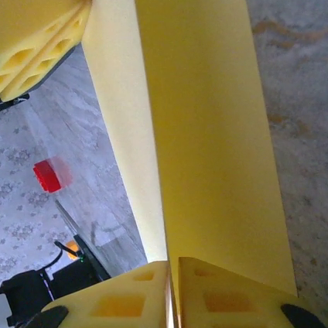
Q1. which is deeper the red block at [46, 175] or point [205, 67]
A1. the red block at [46, 175]

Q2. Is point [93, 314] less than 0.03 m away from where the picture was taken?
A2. no

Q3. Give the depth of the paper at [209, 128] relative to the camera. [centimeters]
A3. 7.4 cm

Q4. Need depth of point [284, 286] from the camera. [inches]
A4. 3.0 in

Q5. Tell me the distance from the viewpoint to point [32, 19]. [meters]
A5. 0.084 m

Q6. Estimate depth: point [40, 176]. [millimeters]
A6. 466 mm

